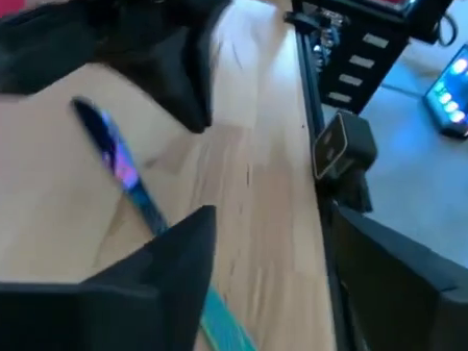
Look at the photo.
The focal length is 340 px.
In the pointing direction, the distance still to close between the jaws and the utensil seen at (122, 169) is 12.3 centimeters.
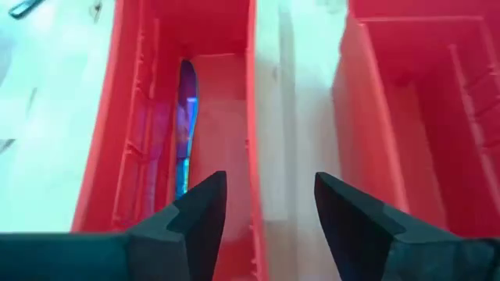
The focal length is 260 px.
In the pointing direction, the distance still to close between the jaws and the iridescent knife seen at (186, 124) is 13.3 centimeters.
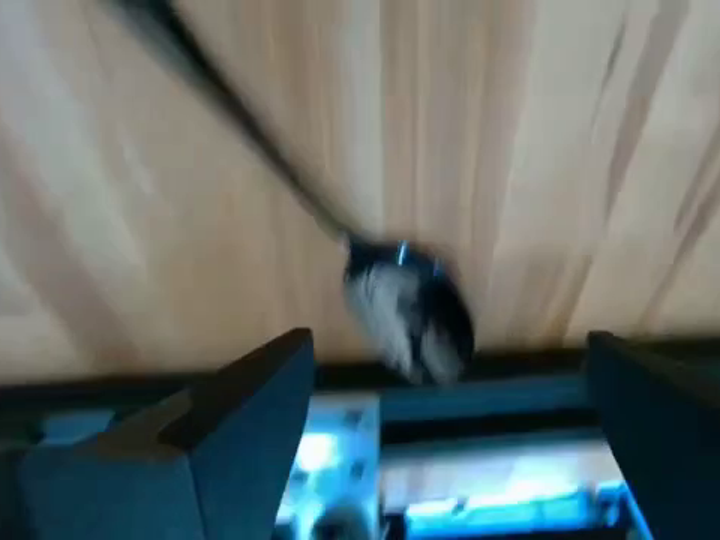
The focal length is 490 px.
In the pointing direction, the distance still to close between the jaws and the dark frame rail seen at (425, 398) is 9.3 centimeters.
